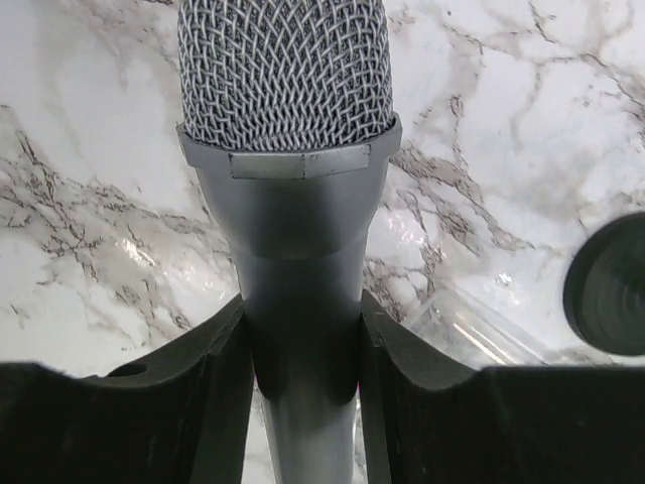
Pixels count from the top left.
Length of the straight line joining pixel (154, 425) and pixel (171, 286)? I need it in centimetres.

About 22.3 cm.

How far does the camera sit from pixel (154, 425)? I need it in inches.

About 2.1 in.

